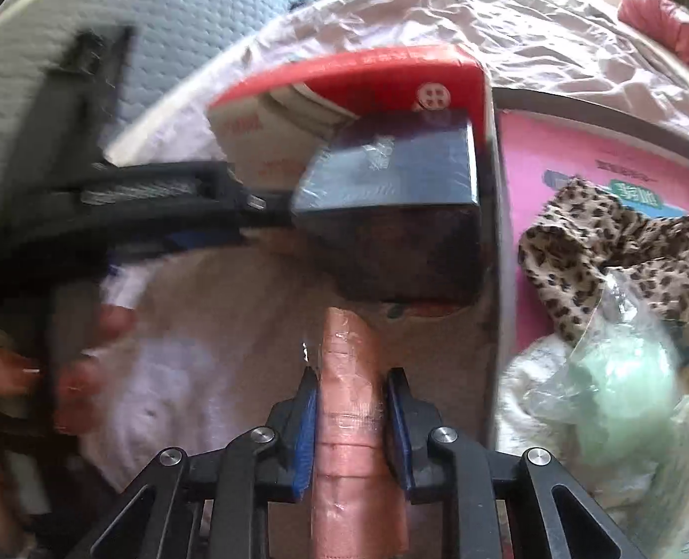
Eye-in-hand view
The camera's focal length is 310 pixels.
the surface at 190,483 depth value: 2.4 inches
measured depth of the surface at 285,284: 6.7 inches
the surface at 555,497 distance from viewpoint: 1.9 inches
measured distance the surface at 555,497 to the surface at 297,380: 4.6 inches
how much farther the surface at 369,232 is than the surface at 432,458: 1.5 inches
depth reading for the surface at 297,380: 5.4 inches
